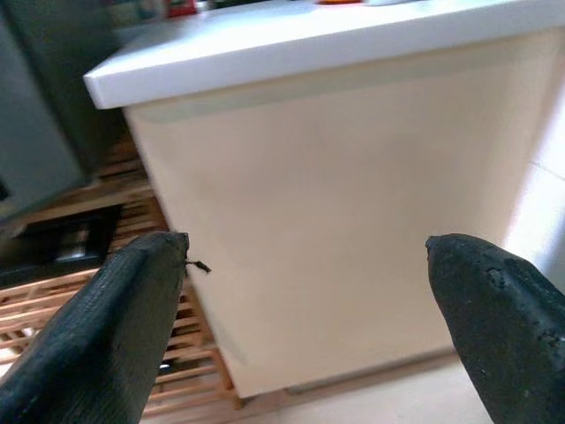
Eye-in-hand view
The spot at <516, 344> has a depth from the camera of 6 cm.
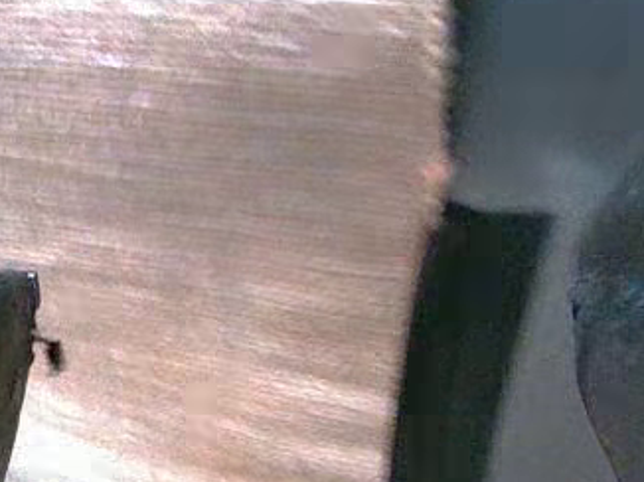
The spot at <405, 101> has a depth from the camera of 9 cm.
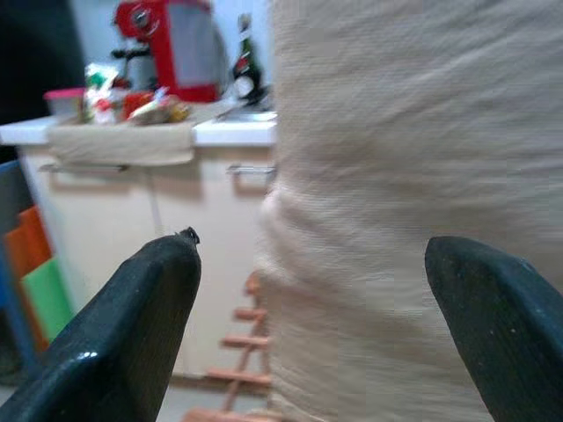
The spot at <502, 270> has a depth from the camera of 7 cm.
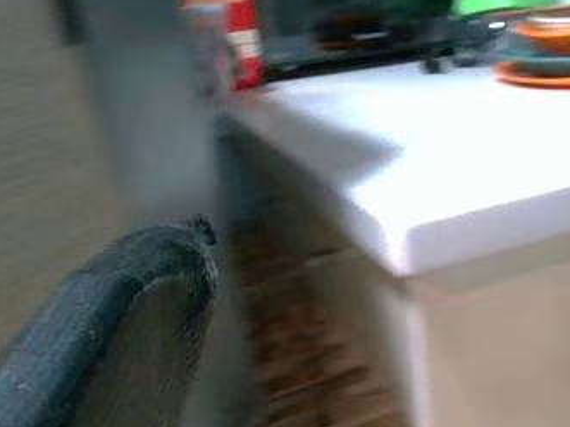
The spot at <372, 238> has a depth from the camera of 47 cm.
